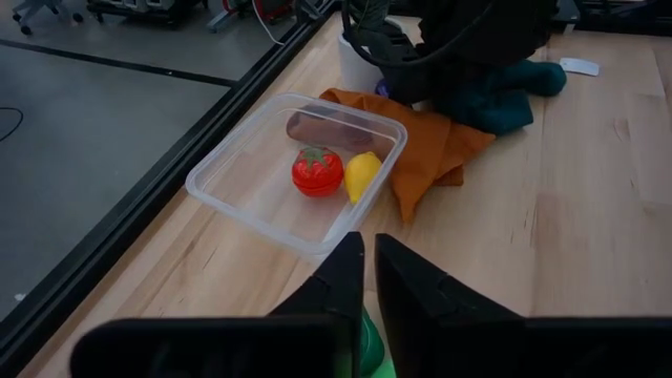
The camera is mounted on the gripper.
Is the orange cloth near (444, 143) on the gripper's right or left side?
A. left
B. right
B.
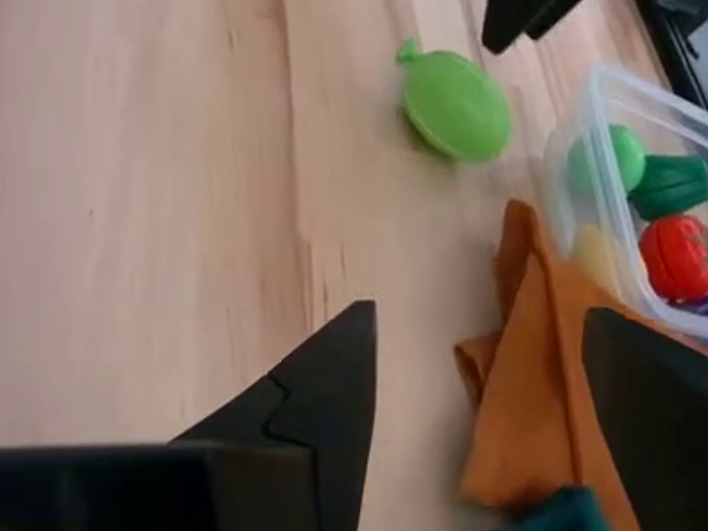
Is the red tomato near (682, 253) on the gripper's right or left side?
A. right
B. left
A.
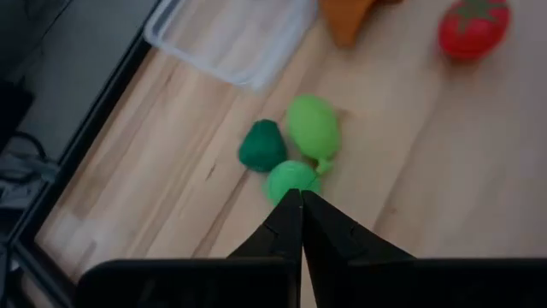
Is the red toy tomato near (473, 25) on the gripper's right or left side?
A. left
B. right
B.
